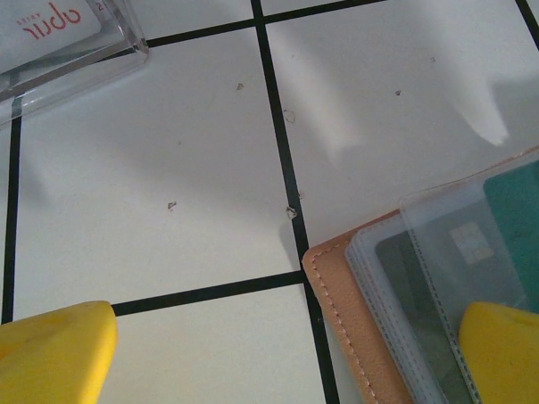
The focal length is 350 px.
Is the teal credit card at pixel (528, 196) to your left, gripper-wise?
No.
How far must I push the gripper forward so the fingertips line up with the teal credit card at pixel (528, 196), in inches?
1.0in.
